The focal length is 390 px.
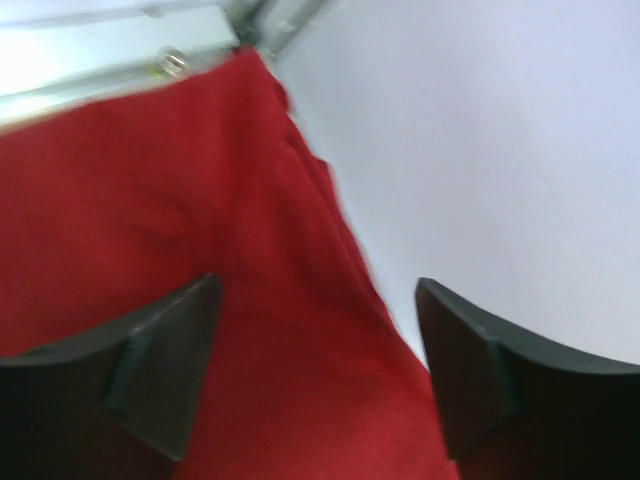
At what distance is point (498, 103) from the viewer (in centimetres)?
14.5

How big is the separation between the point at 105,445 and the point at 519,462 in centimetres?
8.2

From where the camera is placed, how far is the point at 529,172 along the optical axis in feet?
0.48

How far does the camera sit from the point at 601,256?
14.0 cm

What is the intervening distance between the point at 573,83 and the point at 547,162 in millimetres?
27

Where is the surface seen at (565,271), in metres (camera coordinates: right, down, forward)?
(0.095, 0.012, 0.151)

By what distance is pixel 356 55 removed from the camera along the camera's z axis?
0.18 meters

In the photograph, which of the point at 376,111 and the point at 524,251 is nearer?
the point at 524,251

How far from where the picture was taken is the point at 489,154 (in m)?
0.15

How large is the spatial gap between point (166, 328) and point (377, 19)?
0.15 m

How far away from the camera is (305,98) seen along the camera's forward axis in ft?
0.70

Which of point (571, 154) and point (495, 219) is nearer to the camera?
point (571, 154)

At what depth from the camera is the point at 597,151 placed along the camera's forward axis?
0.424 feet

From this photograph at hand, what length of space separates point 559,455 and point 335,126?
17.0 centimetres

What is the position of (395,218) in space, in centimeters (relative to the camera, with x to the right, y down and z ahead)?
(3.8, -1.1, 20.2)

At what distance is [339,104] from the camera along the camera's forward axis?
0.20 m

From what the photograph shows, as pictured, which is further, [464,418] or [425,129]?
[425,129]

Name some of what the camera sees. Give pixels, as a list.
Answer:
- crimson t-shirt (150, 200)
